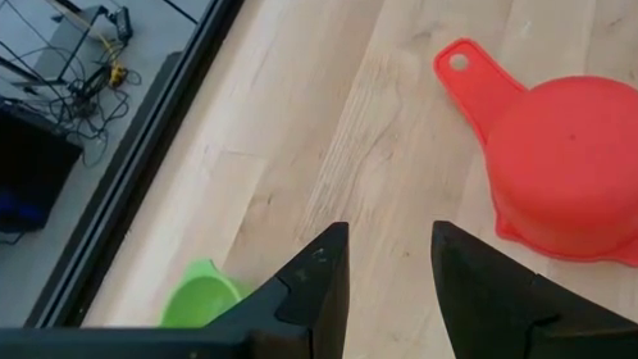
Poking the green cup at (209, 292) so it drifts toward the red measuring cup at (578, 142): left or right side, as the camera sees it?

left

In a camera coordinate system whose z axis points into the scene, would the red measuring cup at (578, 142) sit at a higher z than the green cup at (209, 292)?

no

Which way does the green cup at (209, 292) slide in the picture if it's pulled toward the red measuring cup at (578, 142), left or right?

right

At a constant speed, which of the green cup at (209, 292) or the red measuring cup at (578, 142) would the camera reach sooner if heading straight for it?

the red measuring cup

